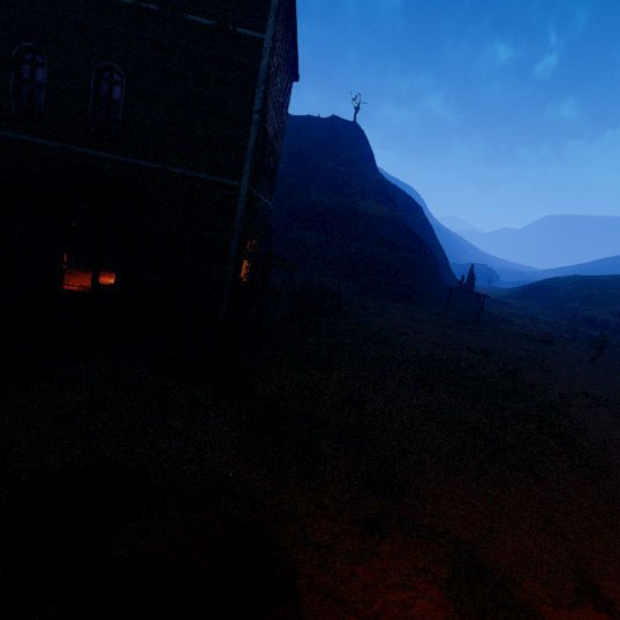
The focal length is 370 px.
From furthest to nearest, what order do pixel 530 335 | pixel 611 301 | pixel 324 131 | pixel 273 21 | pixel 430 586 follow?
pixel 324 131, pixel 611 301, pixel 530 335, pixel 273 21, pixel 430 586

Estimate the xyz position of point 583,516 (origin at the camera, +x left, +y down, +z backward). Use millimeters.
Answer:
(-5144, 3854, -6813)

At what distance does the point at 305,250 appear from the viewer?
94.4ft

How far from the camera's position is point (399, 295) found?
28.4 m

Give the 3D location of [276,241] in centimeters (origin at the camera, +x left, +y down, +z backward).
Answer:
(264, -557, -2930)

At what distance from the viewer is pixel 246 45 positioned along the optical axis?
9.86m

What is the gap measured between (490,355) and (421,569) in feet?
46.7

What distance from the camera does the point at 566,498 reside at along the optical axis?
24.0 ft

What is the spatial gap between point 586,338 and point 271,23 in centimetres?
3267

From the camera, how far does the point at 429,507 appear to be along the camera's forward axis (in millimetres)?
6367

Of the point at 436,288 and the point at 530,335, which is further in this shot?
the point at 436,288

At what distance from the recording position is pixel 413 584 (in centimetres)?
489

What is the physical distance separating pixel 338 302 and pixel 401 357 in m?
6.15

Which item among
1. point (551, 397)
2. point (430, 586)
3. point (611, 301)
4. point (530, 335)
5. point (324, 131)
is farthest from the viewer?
point (324, 131)

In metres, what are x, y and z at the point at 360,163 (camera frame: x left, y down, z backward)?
(-6.96, -20.34, -49.29)

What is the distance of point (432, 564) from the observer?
17.2 feet

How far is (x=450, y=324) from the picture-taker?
23.8 m

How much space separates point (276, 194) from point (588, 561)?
3438cm

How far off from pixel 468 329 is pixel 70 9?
2340 cm

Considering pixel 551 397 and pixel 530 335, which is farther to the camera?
pixel 530 335

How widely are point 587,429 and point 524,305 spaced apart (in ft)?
138

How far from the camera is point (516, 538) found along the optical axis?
5970mm
